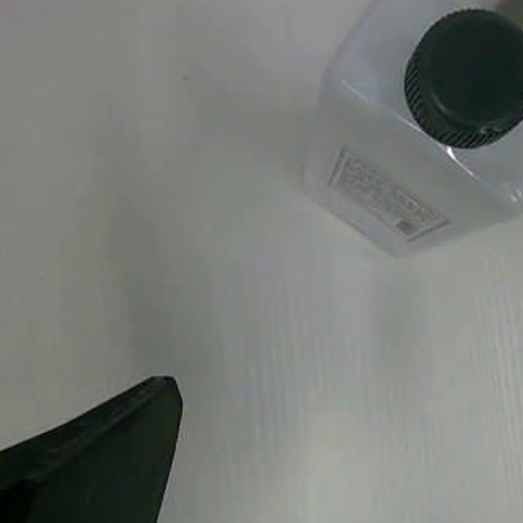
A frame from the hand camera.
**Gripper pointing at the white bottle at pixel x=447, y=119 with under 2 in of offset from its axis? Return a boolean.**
true

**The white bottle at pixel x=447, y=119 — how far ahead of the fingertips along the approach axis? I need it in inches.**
2.5 in

